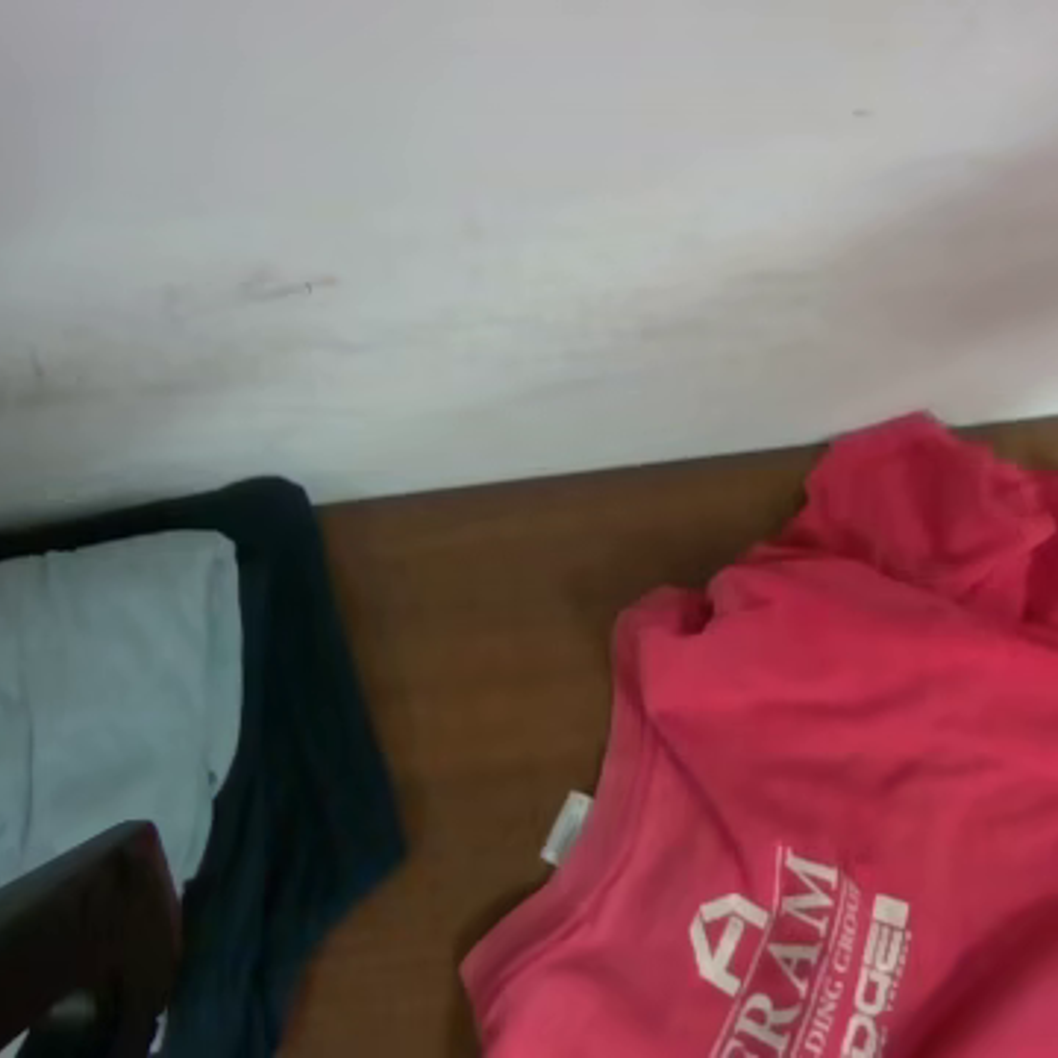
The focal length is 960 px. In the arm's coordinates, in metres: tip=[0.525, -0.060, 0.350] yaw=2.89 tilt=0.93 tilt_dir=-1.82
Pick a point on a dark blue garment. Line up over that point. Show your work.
Dark blue garment: at (304, 850)
Where the gripper would land: (633, 986)
Gap right in the image ~ -0.147 m
Gap up in the image ~ 0.052 m
Image right, in the arm's axes = (cos(yaw), sin(yaw)) = (cos(2.89), sin(2.89)) = (-0.969, 0.249)
Image up, in the arm's axes = (-sin(yaw), cos(yaw)) = (-0.249, -0.969)
Move = gap right * image right + gap up * image up = -0.147 * (-0.969, 0.249) + 0.052 * (-0.249, -0.969) = (0.129, -0.087) m
Goal = tip + move = (0.525, -0.060) + (0.129, -0.087) = (0.654, -0.147) m
Distance to move = sqrt(0.129**2 + (-0.087)**2) = 0.156 m
Lined up before the move (within 0.02 m)? 0.156 >= 0.02, so no
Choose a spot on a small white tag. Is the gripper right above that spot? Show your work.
Small white tag: at (571, 818)
Where the gripper would land: (633, 986)
Gap right in the image ~ -0.030 m
Gap up in the image ~ 0.072 m
Image right, in the arm's axes = (cos(yaw), sin(yaw)) = (cos(2.89), sin(2.89)) = (-0.969, 0.249)
Image up, in the arm's axes = (-sin(yaw), cos(yaw)) = (-0.249, -0.969)
Move = gap right * image right + gap up * image up = -0.030 * (-0.969, 0.249) + 0.072 * (-0.249, -0.969) = (0.011, -0.077) m
Goal = tip + move = (0.525, -0.060) + (0.011, -0.077) = (0.536, -0.137) m
Distance to move = sqrt(0.011**2 + (-0.077)**2) = 0.078 m
Lined up (within 0.02 m)? 0.078 >= 0.02, so no
